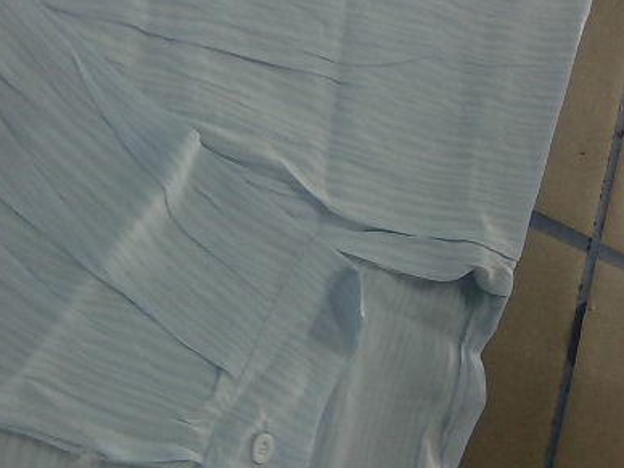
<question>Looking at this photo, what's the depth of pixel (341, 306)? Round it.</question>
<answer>About 35 cm.</answer>
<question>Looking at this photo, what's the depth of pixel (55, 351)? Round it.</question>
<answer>About 26 cm.</answer>
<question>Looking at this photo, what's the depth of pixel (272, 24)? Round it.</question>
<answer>About 31 cm.</answer>
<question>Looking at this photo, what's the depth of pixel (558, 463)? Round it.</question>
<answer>About 48 cm.</answer>
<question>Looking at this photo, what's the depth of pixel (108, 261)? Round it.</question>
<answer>About 27 cm.</answer>
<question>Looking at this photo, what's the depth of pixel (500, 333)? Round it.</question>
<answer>About 43 cm.</answer>
